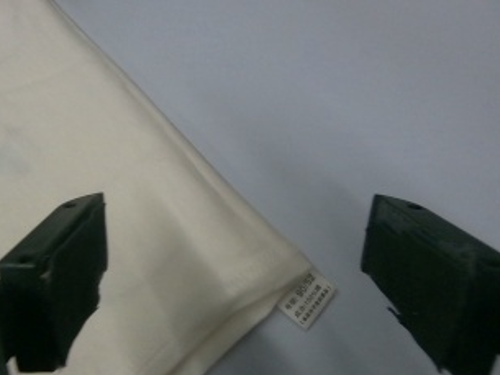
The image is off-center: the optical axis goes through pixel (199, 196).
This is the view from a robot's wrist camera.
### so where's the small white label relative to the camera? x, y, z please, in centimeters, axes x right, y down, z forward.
3.7, 3.9, 12.8

